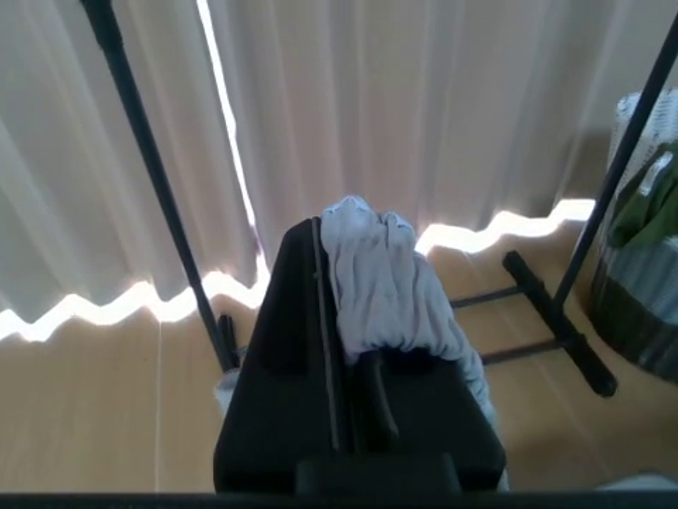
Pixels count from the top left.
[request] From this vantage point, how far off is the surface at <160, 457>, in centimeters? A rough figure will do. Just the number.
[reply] 92
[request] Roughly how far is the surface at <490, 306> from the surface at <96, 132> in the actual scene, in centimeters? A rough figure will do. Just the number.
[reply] 95
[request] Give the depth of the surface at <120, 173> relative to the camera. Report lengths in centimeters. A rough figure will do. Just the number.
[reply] 89
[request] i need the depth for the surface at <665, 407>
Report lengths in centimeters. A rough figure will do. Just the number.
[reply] 94
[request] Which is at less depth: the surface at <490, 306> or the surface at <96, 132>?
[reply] surface at <96, 132>
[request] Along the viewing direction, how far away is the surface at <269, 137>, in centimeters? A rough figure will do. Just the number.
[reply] 94
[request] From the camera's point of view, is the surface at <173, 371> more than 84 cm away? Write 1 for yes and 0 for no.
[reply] 1
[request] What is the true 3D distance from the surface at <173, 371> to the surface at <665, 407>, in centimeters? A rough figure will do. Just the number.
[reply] 103
